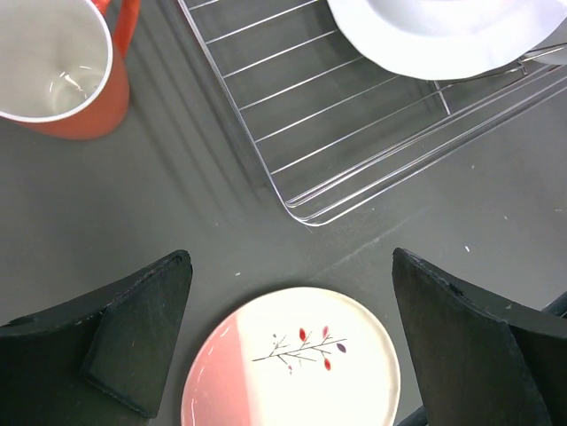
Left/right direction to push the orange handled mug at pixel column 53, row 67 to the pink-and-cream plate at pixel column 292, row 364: right.
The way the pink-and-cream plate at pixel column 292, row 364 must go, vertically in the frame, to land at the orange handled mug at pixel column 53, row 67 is up.
